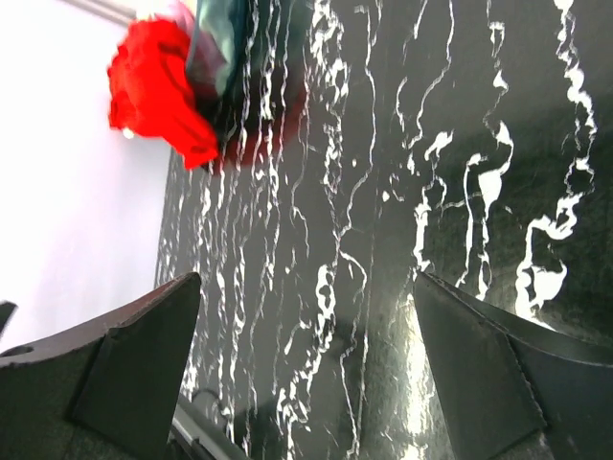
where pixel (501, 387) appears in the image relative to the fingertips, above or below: below
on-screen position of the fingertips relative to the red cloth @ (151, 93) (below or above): below
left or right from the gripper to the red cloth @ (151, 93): left
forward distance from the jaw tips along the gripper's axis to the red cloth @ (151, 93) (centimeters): 36
